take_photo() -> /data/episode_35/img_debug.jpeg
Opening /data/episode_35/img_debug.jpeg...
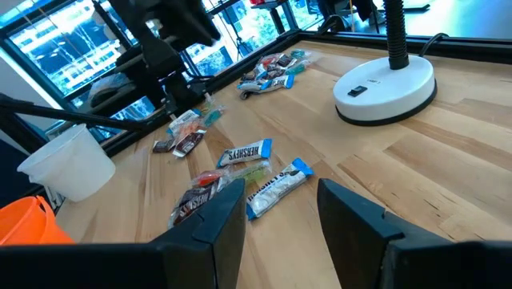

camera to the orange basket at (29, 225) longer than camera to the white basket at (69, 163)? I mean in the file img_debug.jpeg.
no
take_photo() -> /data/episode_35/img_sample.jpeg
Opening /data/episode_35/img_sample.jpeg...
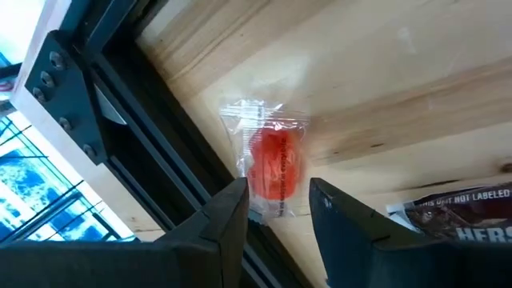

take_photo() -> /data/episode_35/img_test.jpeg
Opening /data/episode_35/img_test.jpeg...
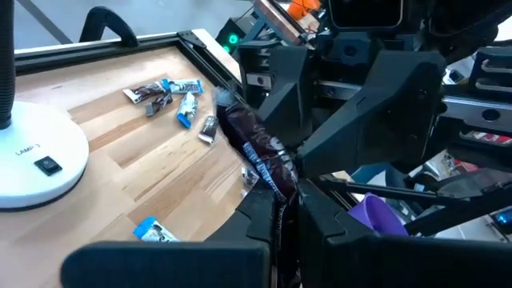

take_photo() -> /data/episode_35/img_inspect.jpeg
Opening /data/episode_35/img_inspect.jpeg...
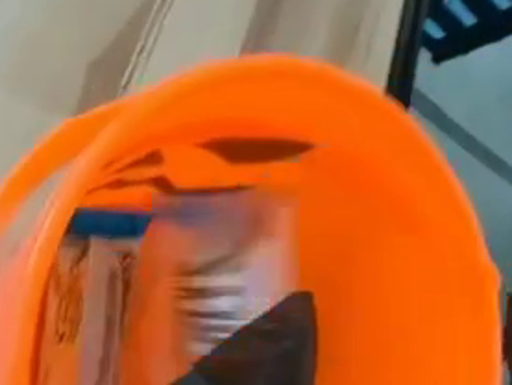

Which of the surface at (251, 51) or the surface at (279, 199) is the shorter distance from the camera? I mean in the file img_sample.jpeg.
the surface at (251, 51)
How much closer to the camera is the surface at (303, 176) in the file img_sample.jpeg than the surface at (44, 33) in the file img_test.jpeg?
54.8 inches
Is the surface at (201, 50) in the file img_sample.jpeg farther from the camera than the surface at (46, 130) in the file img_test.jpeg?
no
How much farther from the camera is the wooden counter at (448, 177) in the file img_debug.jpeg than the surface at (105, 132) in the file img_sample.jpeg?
3.2 inches
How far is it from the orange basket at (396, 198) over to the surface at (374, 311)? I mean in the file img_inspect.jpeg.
about 1.8 inches
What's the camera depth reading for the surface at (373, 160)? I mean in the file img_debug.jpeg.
about 11.1 inches
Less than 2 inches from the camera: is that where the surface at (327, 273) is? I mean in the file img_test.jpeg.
no
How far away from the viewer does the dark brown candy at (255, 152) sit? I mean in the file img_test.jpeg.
about 3.7 inches
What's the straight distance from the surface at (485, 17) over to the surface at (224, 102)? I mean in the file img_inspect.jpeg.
about 20.7 inches
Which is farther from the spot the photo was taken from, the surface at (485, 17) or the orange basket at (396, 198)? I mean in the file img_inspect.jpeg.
the surface at (485, 17)
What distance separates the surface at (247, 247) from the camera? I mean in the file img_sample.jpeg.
about 6.0 inches
